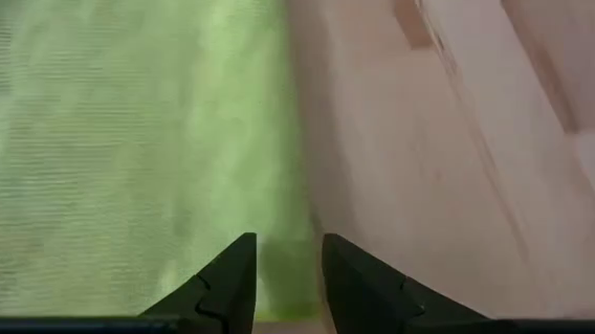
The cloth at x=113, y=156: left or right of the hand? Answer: Left, as far as I can tell.
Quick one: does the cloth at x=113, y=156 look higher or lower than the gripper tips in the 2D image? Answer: The cloth at x=113, y=156 is higher in the 2D image.
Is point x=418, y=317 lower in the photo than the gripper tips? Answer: Yes.
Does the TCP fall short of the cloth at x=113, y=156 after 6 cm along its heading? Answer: No
